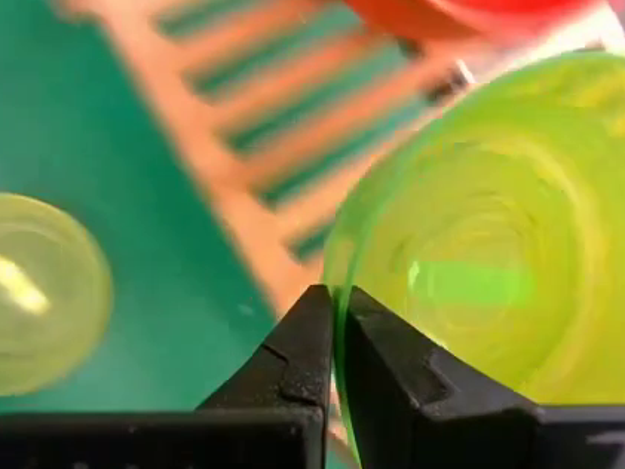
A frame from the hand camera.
farther of pixel (x=40, y=3) and pixel (x=229, y=183) = pixel (x=40, y=3)
camera depth of pixel (x=155, y=310) (cm) = 35
pixel (x=17, y=49) camera depth (cm) = 32
point-to-point distance pixel (x=17, y=49)–pixel (x=587, y=304) (cm) = 36
